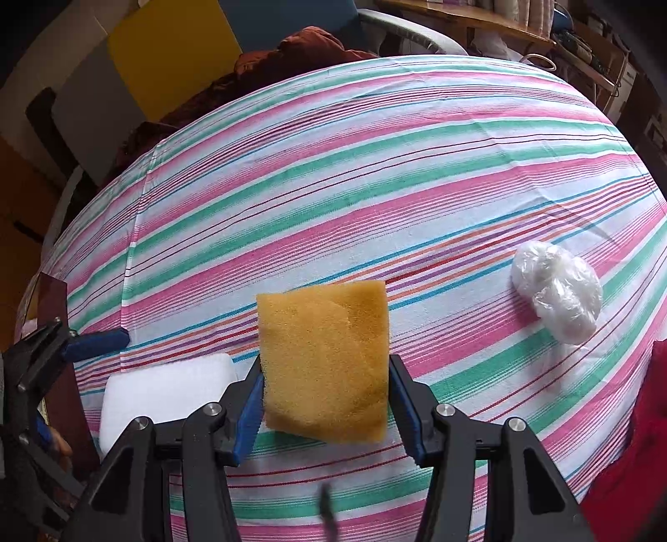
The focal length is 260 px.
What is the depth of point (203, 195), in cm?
20.2
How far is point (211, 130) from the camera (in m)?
0.243
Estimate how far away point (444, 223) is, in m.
0.149
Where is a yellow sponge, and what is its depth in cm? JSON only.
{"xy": [325, 359], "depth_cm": 9.7}
